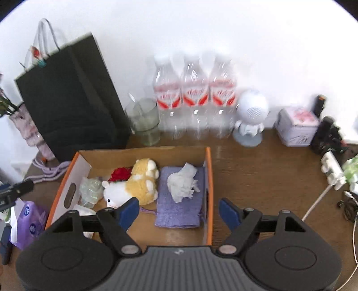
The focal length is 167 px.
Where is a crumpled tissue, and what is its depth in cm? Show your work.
Position in the image: (182, 182)
Endpoints: (176, 172), (192, 194)
Apparent size = √((192 − 176)² + (194 − 172)²) = 27 px
Actual size ≈ 5.6 cm
Distance from the camera = focal length × actual size ÷ apparent size = 167 × 5.6 ÷ 27 = 34.6 cm
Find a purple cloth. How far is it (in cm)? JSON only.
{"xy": [178, 215], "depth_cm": 30.1}
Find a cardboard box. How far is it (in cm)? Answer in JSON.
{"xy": [208, 179], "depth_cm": 28.1}
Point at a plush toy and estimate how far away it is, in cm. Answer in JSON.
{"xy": [136, 183], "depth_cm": 30.7}
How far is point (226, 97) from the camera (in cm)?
33.1
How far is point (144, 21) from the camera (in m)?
0.25
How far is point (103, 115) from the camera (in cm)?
33.9
